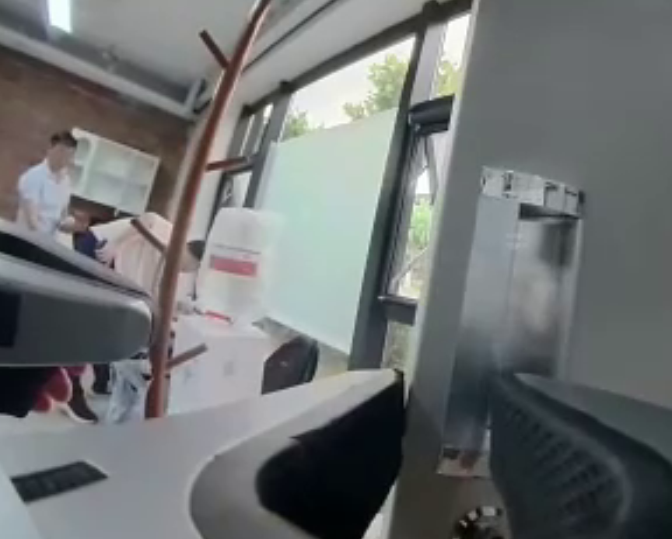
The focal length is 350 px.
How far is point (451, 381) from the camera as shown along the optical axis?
0.11 meters

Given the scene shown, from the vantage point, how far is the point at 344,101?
2186mm

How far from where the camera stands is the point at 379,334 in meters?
1.58

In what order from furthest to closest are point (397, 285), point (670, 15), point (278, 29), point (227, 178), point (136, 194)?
point (136, 194) → point (227, 178) → point (278, 29) → point (397, 285) → point (670, 15)

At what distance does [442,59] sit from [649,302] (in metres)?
1.76

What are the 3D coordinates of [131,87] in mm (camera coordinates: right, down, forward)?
(-2482, -1945, 3766)

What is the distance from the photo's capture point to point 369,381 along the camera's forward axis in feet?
0.35

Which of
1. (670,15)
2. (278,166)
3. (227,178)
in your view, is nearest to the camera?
(670,15)

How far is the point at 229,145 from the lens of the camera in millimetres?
3676

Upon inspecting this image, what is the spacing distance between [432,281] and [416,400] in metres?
0.04

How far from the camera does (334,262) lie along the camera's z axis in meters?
1.98

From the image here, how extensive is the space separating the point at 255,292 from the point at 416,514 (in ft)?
4.93

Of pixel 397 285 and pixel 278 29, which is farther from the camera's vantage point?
pixel 278 29

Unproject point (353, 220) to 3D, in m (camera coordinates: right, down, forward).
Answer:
(0.087, -0.254, 1.882)

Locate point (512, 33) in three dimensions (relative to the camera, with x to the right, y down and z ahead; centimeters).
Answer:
(6.2, -8.9, 10.3)

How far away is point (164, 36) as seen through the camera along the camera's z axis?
9.888 feet

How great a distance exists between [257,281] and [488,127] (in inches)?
59.22

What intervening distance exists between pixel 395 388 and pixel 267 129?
3245 millimetres

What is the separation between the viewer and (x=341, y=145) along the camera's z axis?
2083 millimetres

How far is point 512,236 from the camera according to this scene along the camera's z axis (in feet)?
0.35

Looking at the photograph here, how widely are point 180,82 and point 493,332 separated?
195.28 inches

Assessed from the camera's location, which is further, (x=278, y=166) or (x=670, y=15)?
(x=278, y=166)

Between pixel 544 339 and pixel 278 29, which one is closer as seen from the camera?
pixel 544 339
